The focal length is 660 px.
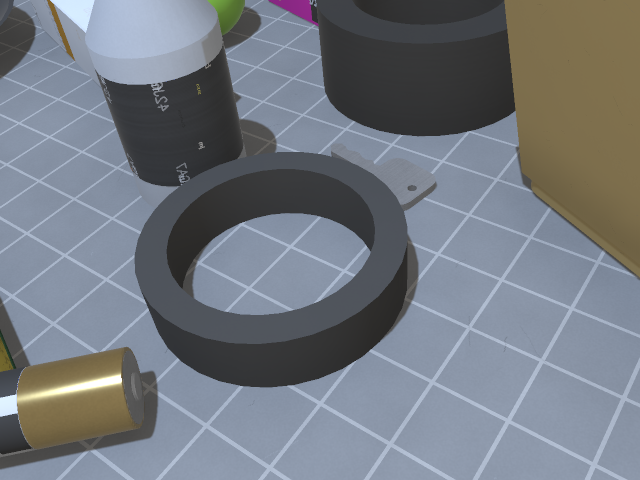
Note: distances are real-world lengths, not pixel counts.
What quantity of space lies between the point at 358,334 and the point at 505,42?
0.154 meters

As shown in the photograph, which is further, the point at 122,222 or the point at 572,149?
the point at 122,222

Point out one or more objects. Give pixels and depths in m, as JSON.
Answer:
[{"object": "battery", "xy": [70, 400], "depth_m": 0.197}]

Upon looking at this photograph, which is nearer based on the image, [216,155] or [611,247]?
[611,247]

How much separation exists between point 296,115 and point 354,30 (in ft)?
0.191

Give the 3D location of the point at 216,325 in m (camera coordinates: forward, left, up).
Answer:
(0.212, 0.033, -0.027)

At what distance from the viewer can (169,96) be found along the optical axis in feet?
0.823

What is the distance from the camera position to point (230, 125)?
0.279 metres

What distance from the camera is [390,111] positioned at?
0.311 m

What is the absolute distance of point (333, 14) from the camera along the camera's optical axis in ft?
1.016

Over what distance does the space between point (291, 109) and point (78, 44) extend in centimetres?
13.1

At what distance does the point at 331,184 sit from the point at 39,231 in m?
0.132

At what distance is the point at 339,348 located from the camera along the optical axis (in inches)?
8.52

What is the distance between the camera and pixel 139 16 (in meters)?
0.236

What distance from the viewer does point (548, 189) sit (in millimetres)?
265

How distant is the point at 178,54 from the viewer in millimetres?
242

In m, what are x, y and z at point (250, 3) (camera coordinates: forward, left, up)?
(0.439, 0.046, 0.157)

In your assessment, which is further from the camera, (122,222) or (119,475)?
(122,222)
